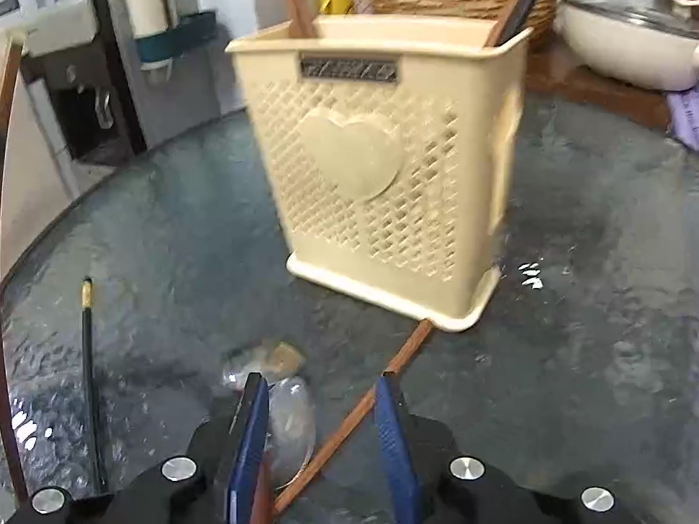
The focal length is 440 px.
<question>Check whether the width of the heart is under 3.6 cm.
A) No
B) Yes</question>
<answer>A)</answer>
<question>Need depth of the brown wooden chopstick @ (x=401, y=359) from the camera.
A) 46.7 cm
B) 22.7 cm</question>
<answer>B)</answer>
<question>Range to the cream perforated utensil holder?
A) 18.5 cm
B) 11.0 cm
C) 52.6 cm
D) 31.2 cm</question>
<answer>A)</answer>
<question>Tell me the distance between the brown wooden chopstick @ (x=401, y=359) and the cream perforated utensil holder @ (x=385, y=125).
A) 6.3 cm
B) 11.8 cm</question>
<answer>B)</answer>
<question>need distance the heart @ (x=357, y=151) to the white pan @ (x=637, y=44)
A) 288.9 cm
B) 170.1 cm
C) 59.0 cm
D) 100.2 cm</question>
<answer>C)</answer>
